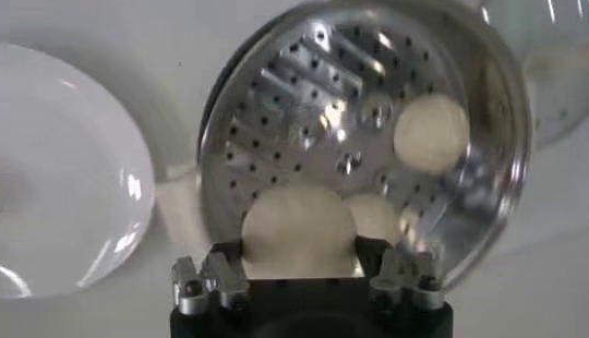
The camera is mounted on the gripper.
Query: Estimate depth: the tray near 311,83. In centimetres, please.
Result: 34.0
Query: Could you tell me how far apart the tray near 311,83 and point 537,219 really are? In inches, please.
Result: 22.4
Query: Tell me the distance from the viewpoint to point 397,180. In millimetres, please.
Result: 383
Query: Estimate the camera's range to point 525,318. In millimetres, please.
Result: 545
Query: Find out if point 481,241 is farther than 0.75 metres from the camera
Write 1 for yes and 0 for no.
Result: 0
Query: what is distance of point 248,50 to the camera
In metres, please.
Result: 0.302
